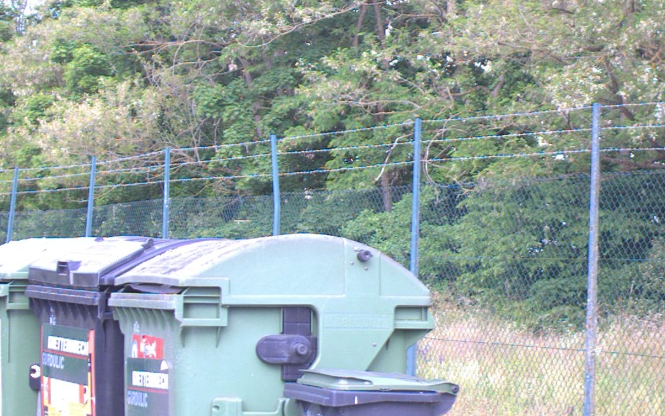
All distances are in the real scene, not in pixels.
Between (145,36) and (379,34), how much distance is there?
5716mm

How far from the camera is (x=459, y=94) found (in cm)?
4980

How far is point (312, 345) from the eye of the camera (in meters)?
8.09

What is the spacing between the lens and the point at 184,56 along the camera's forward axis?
54630mm

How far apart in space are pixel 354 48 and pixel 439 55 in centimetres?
510

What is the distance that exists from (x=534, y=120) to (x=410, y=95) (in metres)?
9.07

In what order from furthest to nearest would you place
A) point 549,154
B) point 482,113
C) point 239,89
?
point 239,89, point 482,113, point 549,154

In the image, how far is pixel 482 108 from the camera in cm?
4711

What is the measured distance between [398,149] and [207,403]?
38191mm

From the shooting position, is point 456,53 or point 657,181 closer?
point 657,181

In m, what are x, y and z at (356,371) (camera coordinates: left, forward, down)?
(-0.09, 8.05, 0.62)

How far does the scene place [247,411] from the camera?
7.96 meters

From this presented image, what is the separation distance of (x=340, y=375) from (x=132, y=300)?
123 centimetres

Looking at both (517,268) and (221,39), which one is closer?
(517,268)

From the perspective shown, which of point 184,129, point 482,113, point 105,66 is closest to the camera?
point 482,113

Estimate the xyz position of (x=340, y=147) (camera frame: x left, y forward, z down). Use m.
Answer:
(-0.19, 51.77, -1.46)

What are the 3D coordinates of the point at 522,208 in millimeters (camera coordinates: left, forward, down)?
(-3795, 42272, -4)

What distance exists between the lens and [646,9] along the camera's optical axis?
114 feet

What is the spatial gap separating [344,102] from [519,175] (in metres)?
7.45

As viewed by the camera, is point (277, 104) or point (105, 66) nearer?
point (277, 104)

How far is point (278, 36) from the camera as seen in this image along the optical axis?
51.4 m

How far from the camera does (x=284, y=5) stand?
45.0 m

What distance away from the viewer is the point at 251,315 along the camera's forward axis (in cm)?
798
